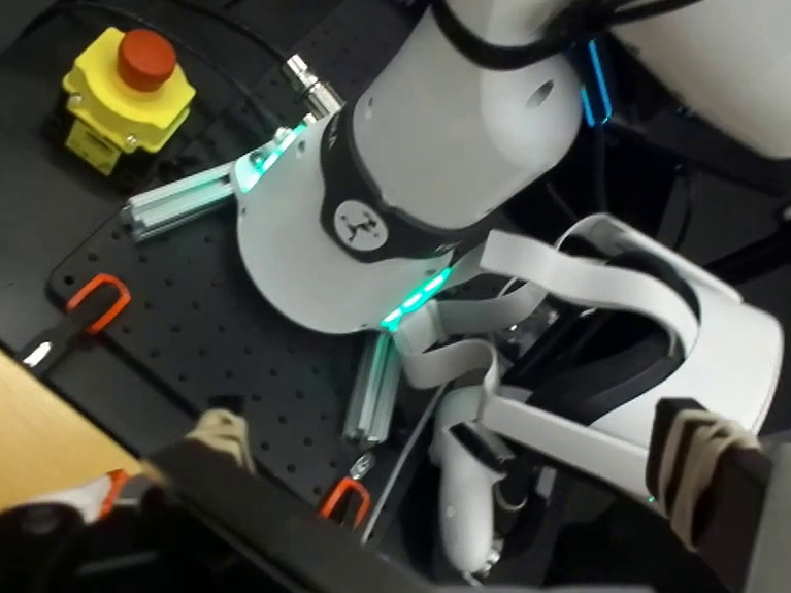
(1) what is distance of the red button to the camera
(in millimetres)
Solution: 500mm
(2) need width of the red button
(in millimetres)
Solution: 37mm
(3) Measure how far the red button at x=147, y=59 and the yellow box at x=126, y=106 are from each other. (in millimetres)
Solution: 34mm
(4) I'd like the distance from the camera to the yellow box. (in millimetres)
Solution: 506mm
